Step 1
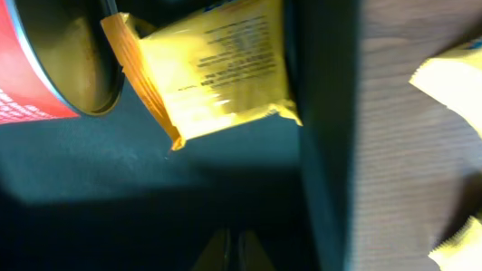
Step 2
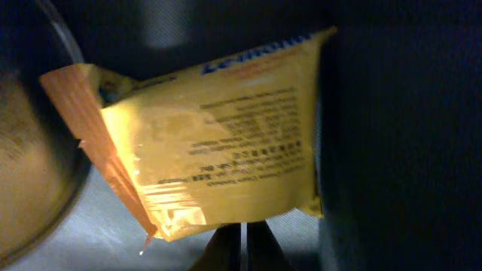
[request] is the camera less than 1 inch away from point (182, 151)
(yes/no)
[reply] no
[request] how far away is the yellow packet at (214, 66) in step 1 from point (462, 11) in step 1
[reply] 5 inches
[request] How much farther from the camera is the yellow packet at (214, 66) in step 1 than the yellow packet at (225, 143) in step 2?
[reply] 2 inches
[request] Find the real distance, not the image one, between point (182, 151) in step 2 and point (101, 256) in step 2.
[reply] 3 inches
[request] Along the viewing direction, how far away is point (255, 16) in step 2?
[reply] 3 inches
